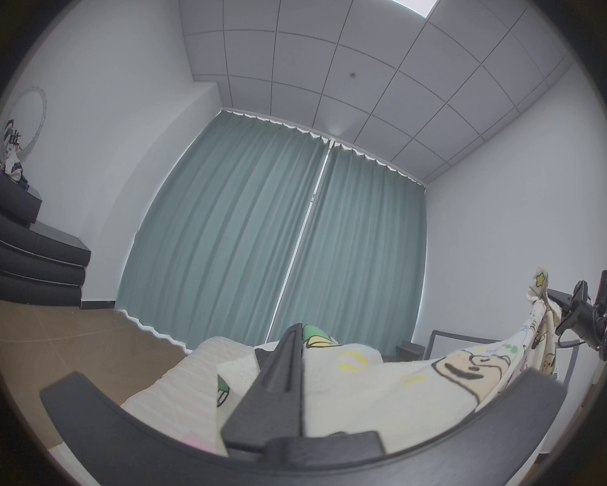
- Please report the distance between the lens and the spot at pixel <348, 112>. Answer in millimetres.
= 1566
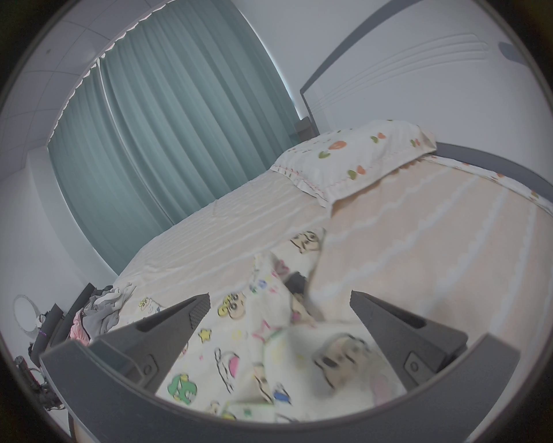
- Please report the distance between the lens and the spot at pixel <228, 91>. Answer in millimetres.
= 1020
